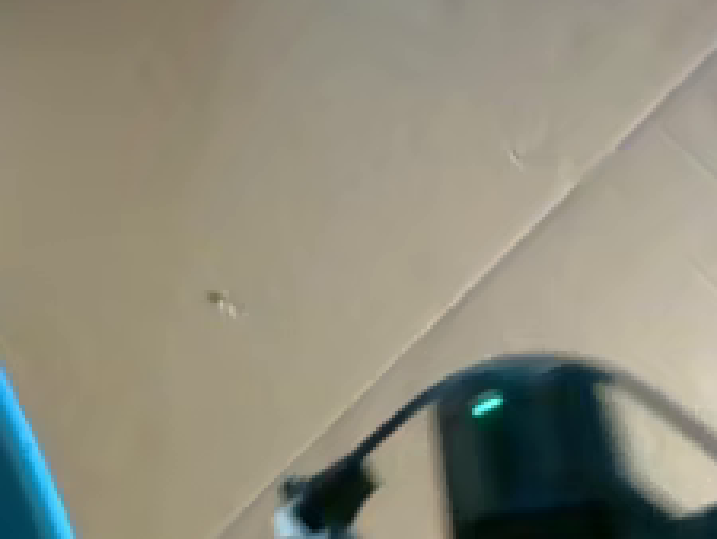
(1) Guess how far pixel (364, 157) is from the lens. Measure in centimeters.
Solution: Around 72.4 cm.
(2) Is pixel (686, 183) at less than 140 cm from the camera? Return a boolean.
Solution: True
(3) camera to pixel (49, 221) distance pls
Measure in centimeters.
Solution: Roughly 70.8 cm from the viewpoint.
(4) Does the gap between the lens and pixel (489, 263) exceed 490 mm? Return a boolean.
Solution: True
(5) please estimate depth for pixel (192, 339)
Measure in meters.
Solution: About 0.707 m.
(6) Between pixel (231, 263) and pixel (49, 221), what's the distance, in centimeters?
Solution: Around 13.1 cm, point to point.
